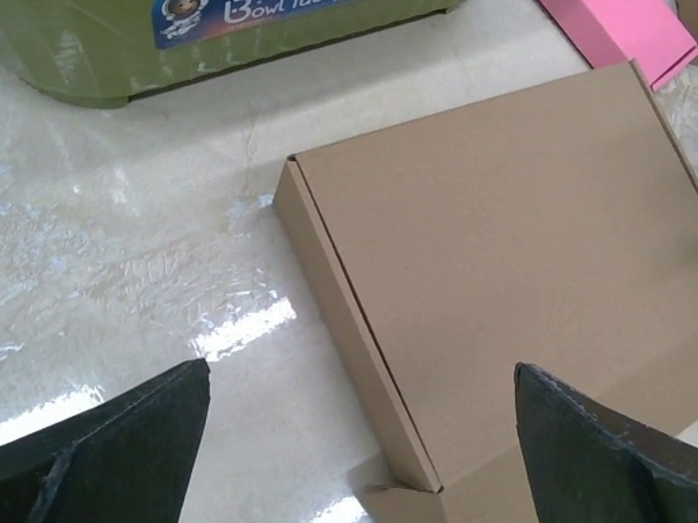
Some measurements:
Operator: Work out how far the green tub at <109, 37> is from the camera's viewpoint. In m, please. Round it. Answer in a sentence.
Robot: In this image, the depth of the green tub at <109, 37> is roughly 0.24 meters.
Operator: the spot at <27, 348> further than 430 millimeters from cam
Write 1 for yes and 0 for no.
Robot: 0
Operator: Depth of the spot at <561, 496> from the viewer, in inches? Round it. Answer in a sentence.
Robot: The spot at <561, 496> has a depth from the camera of 4 inches.
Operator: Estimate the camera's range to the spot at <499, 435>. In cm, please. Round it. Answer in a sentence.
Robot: Measured from the camera, the spot at <499, 435> is 26 centimeters away.
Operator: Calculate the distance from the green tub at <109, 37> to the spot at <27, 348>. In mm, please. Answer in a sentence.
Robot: The straight-line distance between the green tub at <109, 37> and the spot at <27, 348> is 157 millimeters.
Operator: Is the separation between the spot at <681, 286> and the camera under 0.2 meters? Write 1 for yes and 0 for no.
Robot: 0
